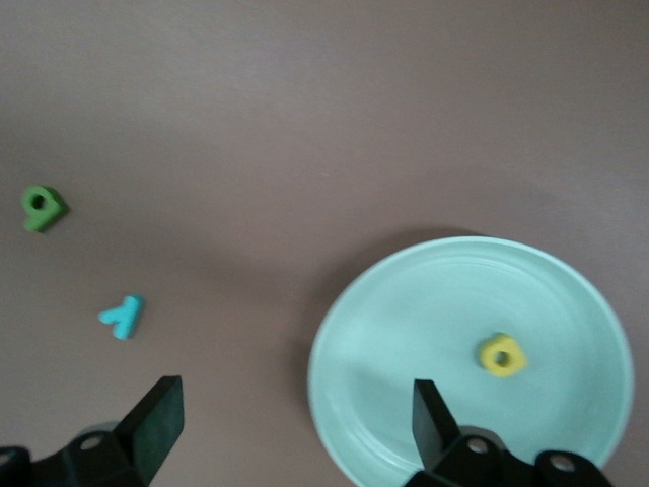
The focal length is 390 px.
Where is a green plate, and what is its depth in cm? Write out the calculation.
Position in the image: (426, 325)
Edge pixels: (308, 373), (627, 342)
Size in the image = √((627 − 308)² + (373 − 342)²) = 321 px
True size ≈ 19.7 cm
Depth = focal length × true size ÷ size in the image = 390 × 19.7 ÷ 321 = 23.9 cm
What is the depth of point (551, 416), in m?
0.264
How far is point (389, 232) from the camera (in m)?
0.262
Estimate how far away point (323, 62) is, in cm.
24.9
